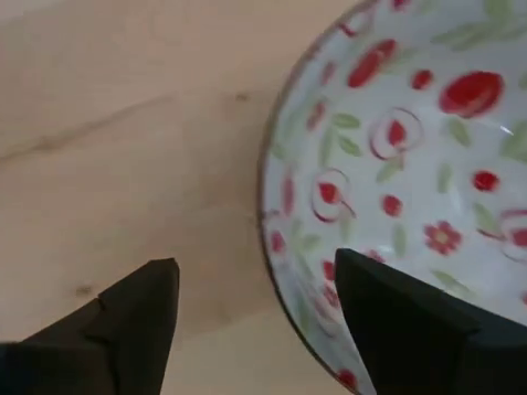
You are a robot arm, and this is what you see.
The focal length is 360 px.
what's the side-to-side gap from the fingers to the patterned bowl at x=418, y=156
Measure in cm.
6.4cm to the right
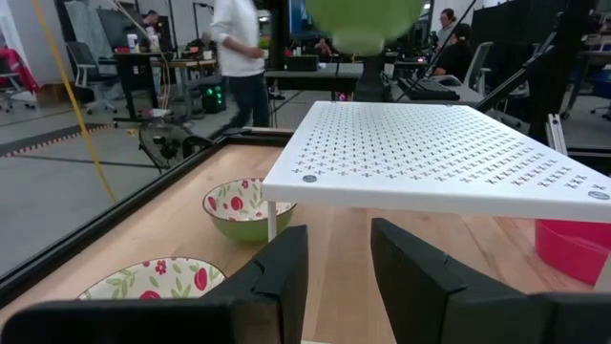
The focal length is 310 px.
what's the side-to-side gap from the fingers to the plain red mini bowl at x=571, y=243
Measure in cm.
27.3cm to the right
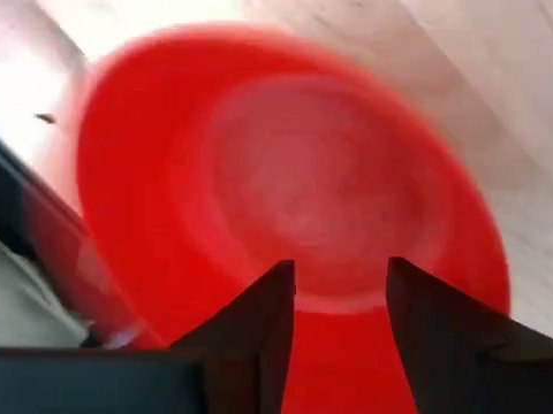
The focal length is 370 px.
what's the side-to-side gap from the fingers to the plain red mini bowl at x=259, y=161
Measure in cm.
2.5cm to the left
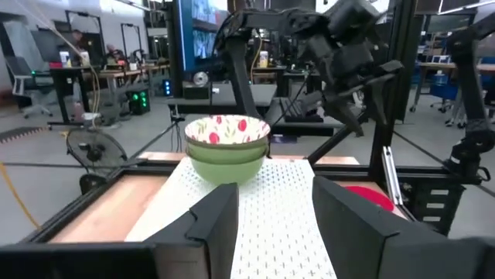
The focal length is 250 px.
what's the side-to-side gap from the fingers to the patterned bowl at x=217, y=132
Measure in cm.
6.2cm to the left
